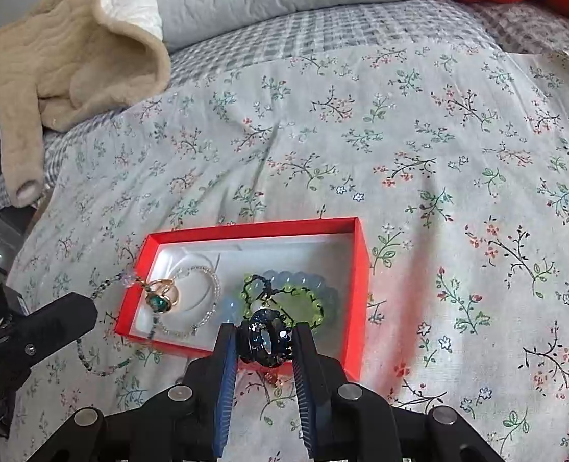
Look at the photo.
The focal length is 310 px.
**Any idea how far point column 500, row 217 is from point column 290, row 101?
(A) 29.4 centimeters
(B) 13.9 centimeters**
A

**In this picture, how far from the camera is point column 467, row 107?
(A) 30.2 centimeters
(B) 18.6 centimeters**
A

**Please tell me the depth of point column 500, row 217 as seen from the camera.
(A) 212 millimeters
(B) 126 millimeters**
A

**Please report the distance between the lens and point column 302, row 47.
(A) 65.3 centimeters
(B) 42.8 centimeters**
B

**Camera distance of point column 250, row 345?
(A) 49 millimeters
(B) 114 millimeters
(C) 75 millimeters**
B

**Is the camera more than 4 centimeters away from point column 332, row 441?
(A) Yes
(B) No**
A

